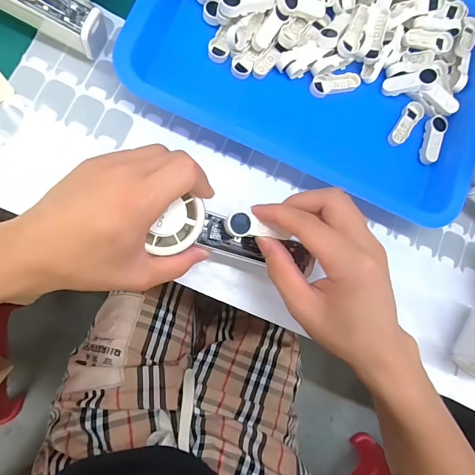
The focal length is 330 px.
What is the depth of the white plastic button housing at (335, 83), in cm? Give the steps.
Endpoints: (309, 88), (360, 78)
True span ≈ 5.1 cm
Span in pixels = √((360 - 309)² + (88 - 78)²) = 52 px
Distance = focal length × true span / span in pixels = 330 × 5.1 / 52 = 32.4 cm
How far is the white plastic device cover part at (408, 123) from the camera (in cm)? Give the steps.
Endpoints: (420, 103), (390, 144)
True span ≈ 5.1 cm
Span in pixels = √((420 - 390)² + (144 - 103)²) = 51 px
Distance = focal length × true span / span in pixels = 330 × 5.1 / 51 = 33.0 cm
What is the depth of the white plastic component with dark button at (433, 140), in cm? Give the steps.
Endpoints: (440, 115), (424, 165)
True span ≈ 5.2 cm
Span in pixels = √((440 - 424)² + (165 - 115)²) = 52 px
Distance = focal length × true span / span in pixels = 330 × 5.2 / 52 = 33.0 cm
